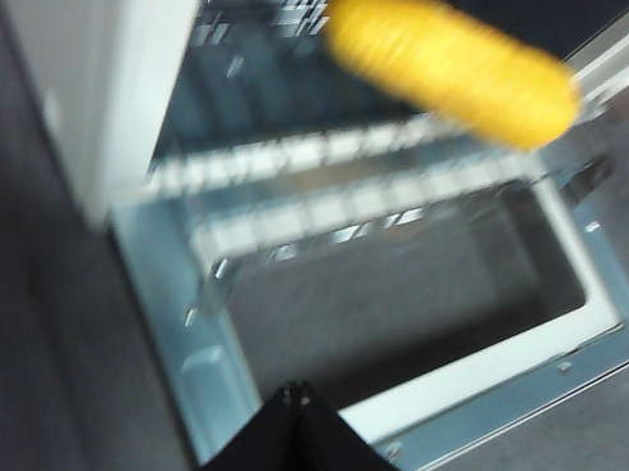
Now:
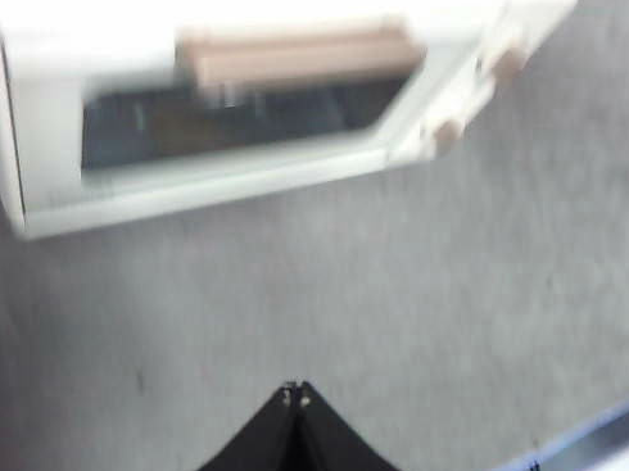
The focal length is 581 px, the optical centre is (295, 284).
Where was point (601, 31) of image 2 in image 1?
out of view
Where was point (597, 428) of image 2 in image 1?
out of view
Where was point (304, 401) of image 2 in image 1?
on the gripper
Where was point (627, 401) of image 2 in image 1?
out of view
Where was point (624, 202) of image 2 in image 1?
out of view
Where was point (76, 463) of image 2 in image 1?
out of view
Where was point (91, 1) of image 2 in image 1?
out of view
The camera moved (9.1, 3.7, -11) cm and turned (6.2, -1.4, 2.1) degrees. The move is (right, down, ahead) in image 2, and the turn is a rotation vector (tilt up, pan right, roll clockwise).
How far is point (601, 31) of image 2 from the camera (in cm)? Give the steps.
Same point in image 1: out of view, so can't triangulate
Depth by eye ~ 76.2 cm
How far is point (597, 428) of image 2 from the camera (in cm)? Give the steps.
Same point in image 1: out of view, so can't triangulate
Depth by eye ~ 51.1 cm
